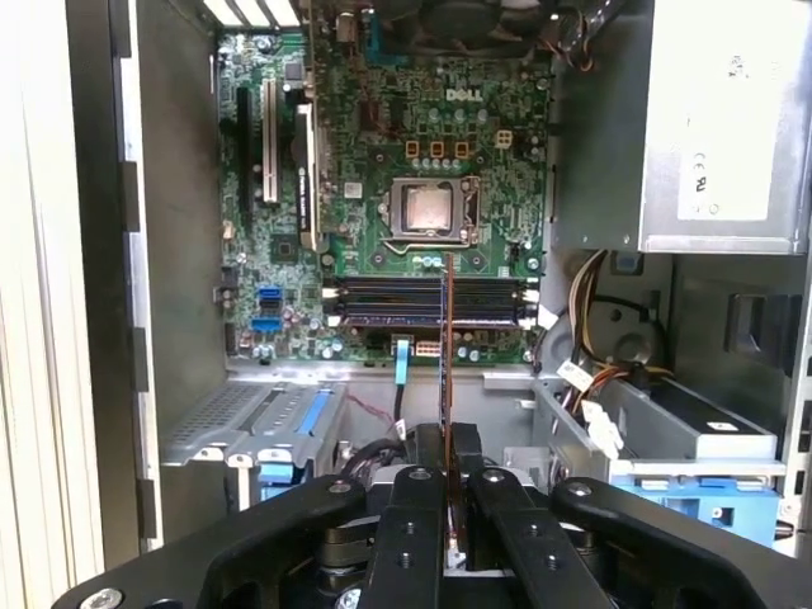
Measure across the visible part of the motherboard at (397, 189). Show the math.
Actual size ≈ 24.3 cm
Edges: (222, 189), (544, 189)
Size in pixels = 544 − 222 = 322 px
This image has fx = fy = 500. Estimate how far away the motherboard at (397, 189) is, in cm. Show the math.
Distance from the camera = focal length × actual size ÷ size in pixels = 500 × 24.3 ÷ 322 = 37.7 cm
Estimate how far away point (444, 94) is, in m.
0.368
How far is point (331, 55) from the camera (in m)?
0.363
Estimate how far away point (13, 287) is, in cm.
40.2
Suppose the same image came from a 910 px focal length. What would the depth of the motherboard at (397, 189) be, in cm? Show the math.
Distance from the camera = focal length × actual size ÷ size in pixels = 910 × 24.3 ÷ 322 = 68.7 cm
